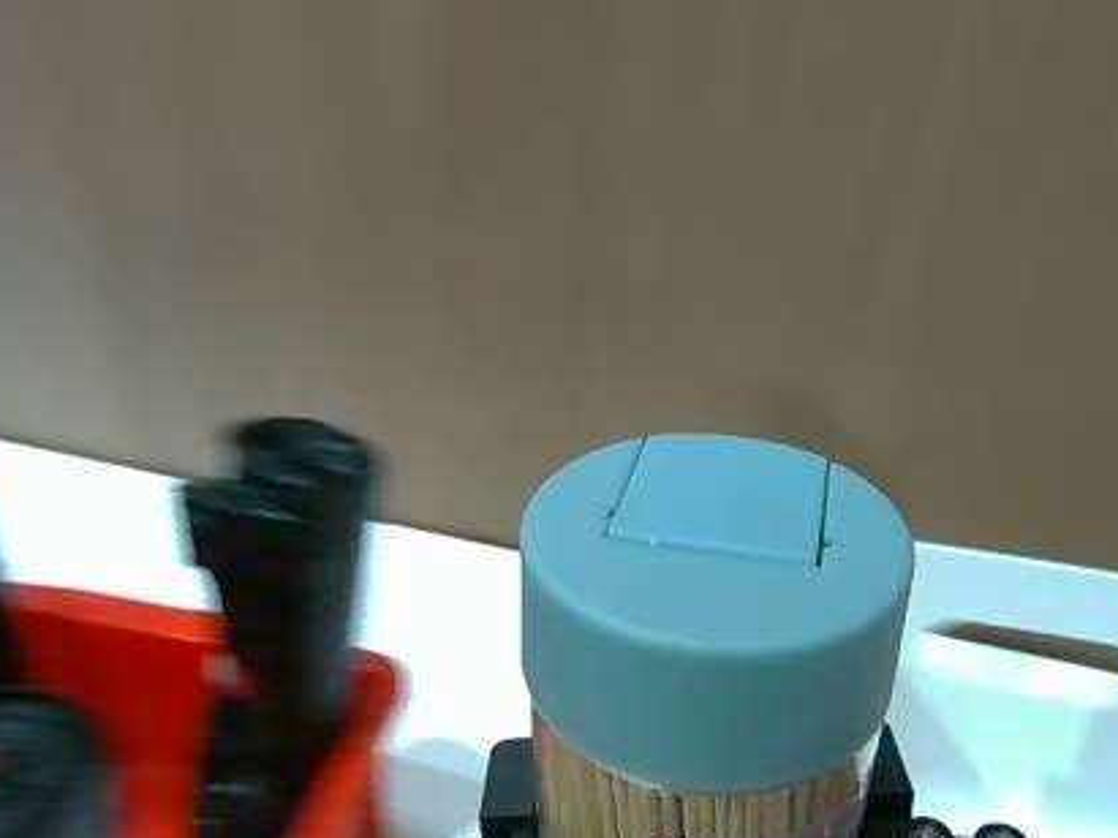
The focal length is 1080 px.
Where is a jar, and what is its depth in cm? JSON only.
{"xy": [711, 580], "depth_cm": 11.1}
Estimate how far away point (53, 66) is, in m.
0.461
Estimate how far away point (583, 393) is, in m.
0.493
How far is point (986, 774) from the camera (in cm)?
41.9
